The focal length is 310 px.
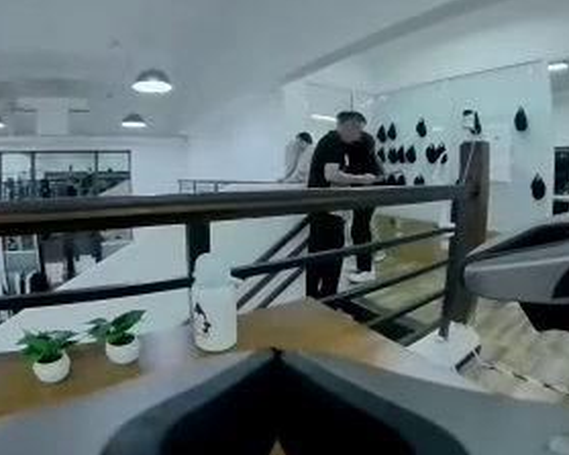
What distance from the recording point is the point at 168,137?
527.3cm

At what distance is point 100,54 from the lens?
3.38 m

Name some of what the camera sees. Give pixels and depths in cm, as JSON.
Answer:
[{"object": "white bottle", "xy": [211, 302], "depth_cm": 52.9}, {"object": "black railing", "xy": [23, 223], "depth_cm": 52.4}]

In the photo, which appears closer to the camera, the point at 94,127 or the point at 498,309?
the point at 498,309

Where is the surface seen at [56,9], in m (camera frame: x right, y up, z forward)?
(-2.456, 2.318, 2.341)

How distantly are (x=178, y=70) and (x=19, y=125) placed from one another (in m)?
2.85

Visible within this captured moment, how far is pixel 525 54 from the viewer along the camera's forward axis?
2.41m

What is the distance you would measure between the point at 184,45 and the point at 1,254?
16.085 ft

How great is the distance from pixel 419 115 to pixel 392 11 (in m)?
2.14

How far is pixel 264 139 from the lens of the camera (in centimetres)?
359.8

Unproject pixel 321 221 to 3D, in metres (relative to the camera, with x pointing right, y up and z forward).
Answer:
(0.277, 0.046, 2.301)

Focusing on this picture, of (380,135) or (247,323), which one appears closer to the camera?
(247,323)

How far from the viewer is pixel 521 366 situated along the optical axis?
1.40 m

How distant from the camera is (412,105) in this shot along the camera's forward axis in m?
3.65

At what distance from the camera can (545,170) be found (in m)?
2.49

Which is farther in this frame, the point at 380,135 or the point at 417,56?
the point at 380,135

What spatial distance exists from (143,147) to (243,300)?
4054mm

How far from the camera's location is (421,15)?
5.201 ft
